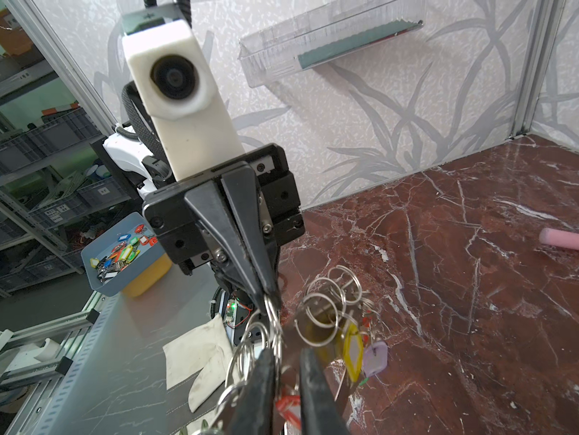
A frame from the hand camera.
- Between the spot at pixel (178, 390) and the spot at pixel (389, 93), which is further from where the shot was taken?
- the spot at pixel (389, 93)
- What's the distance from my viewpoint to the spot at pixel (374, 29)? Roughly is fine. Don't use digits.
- four hundred seventy-five millimetres
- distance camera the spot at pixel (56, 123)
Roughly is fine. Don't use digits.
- one thousand six hundred seventy-nine millimetres
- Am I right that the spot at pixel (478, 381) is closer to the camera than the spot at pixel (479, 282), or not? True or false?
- true
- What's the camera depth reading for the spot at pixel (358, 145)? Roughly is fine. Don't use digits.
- seven hundred seven millimetres
